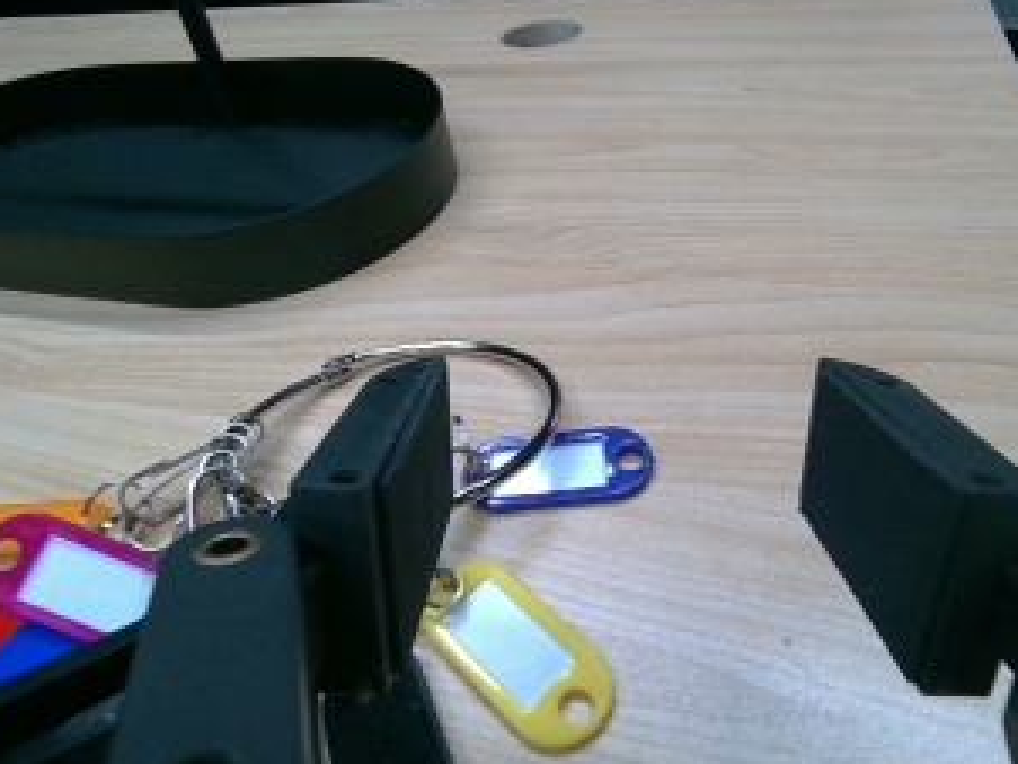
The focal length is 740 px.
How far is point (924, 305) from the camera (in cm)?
21.8
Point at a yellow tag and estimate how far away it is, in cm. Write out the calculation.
Location: (529, 664)
Opposite edges: (456, 591), (597, 732)
Size in pixels = √((597 - 456)² + (732 - 591)²) = 199 px
Real size ≈ 4.2 cm
Depth = focal length · real size / size in pixels = 740 · 4.2 / 199 = 15.6 cm
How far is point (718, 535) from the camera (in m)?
0.167
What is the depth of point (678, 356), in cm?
21.4
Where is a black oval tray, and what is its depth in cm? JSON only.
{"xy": [116, 180], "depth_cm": 34.7}
